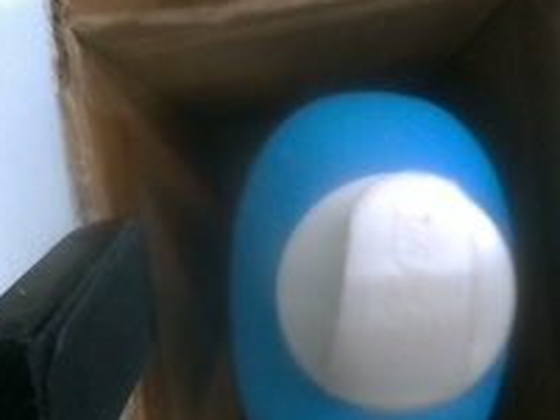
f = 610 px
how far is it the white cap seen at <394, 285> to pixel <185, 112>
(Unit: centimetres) ~11.1 centimetres
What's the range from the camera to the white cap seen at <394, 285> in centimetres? ~9.3 centimetres
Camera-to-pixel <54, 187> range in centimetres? ~28.6 centimetres
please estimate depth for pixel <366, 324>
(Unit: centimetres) ~9.4 centimetres
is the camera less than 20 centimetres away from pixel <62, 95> yes
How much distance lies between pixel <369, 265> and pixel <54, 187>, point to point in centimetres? ~22.7 centimetres
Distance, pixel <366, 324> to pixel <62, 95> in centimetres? ~6.8 centimetres
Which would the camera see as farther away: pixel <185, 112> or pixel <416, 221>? pixel <185, 112>
